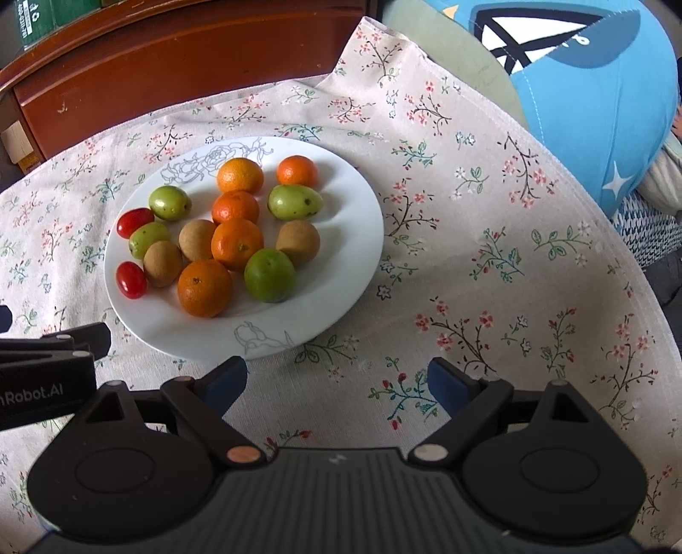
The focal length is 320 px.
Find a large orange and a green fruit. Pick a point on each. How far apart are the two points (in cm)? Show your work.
Large orange: pixel (204, 283), depth ≈ 16.3 cm
Green fruit: pixel (268, 272), depth ≈ 16.8 cm
Difference across the image ≈ 3.6 cm
Depth difference = 16.8 - 16.3 = 0.5 cm
Distance = sqrt(difference across the image^2 + depth difference^2) = sqrt(3.6^2 + 0.5^2) = 3.6 cm
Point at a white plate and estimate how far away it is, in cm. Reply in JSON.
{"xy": [252, 330], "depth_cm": 17.2}
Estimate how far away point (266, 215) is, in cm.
22.3
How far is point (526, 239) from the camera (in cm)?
19.3
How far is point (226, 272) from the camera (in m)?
0.173
